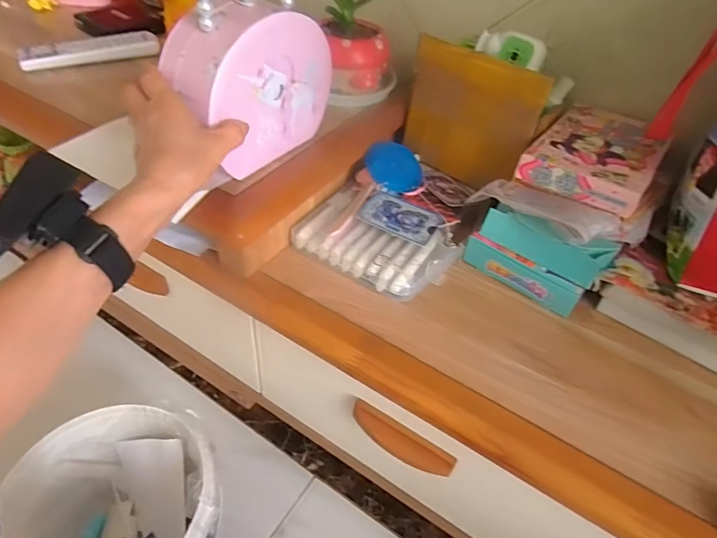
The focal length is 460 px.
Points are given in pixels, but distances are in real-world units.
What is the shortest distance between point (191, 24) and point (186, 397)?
1.788 ft

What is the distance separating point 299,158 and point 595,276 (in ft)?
1.135

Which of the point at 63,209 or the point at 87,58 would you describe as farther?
the point at 87,58

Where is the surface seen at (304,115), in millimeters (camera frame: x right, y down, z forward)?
(-62, -175, 522)

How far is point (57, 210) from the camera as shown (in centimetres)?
29.7

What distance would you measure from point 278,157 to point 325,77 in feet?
0.346

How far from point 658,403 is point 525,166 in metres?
0.271

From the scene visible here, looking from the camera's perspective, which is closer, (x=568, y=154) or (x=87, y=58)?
(x=568, y=154)

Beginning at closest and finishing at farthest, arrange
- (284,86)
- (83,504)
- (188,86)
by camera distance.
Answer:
1. (188,86)
2. (284,86)
3. (83,504)

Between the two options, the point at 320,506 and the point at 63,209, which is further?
the point at 320,506

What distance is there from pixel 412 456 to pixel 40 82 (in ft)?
2.294

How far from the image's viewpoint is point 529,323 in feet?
1.623

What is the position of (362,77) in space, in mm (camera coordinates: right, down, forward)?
(6, -257, 614)

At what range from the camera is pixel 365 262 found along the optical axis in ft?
1.674

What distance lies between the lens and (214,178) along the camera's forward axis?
1.565 feet

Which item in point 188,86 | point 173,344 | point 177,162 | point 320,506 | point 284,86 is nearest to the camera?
point 177,162

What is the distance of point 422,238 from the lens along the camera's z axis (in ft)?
1.706

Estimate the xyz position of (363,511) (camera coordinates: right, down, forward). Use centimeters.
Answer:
(0.7, 34.6, 65.6)

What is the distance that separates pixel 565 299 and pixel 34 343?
0.479m

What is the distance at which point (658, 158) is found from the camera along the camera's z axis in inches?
19.90

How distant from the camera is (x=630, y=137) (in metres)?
0.546

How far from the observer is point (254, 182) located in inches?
19.30

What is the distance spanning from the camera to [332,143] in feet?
1.839
